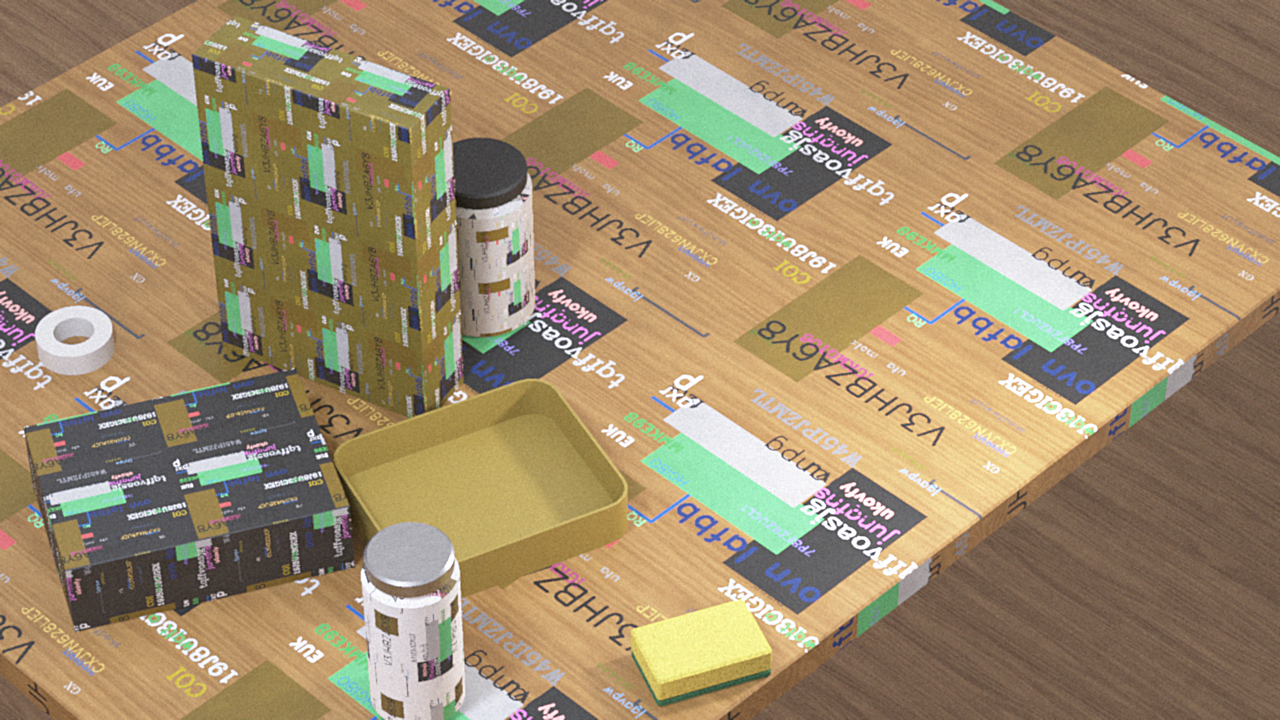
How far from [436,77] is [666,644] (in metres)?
0.717

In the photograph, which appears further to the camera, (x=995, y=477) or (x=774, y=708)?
(x=774, y=708)

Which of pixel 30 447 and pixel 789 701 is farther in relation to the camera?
pixel 789 701

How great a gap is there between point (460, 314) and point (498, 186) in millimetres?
124

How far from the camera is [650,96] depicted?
293.8 cm

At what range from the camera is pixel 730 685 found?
2.430 m

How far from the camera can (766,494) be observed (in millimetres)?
2577

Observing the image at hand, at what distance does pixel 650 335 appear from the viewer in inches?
106.68

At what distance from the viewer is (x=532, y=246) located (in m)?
2.682

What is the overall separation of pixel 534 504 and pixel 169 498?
0.273 meters

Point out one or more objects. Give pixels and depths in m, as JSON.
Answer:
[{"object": "jar", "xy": [413, 623], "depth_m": 2.326}, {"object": "tray", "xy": [490, 482], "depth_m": 2.582}]

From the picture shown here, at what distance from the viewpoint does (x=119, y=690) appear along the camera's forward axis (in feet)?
7.971

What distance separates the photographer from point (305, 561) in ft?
8.198

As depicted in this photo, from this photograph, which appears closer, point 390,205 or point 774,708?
point 390,205

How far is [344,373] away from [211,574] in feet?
0.771

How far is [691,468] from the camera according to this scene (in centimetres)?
259.8

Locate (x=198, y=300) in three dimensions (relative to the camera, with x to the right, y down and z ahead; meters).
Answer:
(-0.350, -0.047, 2.741)

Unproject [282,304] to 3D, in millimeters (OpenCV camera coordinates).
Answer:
(-272, -42, 2631)
